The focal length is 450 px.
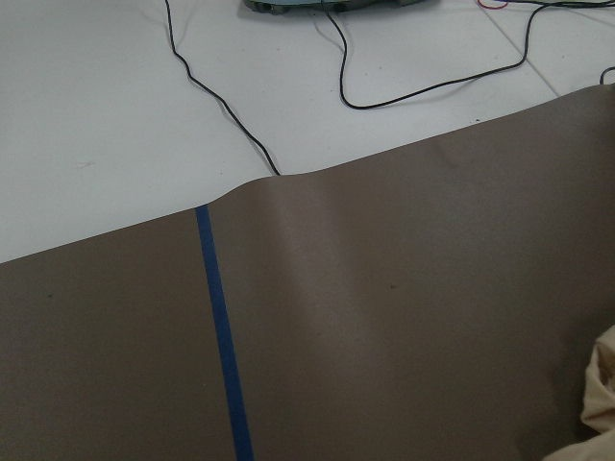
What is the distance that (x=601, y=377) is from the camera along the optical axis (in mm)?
260

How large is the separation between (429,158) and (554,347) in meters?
0.165

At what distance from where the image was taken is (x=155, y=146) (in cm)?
55.2

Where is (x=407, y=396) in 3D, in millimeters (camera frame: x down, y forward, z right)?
(98, 269, 60)

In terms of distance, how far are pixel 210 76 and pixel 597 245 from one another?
50.3 cm

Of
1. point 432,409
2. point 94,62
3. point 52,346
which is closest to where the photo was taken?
point 432,409

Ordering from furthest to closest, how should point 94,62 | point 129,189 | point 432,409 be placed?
point 94,62 > point 129,189 > point 432,409

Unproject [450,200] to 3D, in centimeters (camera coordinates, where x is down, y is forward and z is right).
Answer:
(-2.5, 33.7, 10.7)

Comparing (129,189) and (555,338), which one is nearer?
(555,338)

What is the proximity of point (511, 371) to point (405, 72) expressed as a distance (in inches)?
16.39

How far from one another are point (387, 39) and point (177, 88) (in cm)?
29.3

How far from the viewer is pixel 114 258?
1.138 feet

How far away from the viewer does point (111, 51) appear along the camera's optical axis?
669mm

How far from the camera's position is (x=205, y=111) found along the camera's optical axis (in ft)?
1.887

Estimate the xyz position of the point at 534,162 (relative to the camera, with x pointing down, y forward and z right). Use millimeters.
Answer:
(-54, 345, 175)

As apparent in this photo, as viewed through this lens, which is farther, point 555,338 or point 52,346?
point 52,346

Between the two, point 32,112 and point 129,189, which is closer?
point 129,189

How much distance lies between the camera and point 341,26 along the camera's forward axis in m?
0.635

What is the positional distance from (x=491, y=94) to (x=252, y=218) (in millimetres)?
355

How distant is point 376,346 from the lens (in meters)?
0.287

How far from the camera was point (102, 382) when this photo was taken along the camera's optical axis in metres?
0.296

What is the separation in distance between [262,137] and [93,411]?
13.81 inches

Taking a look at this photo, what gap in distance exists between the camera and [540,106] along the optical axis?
373 millimetres
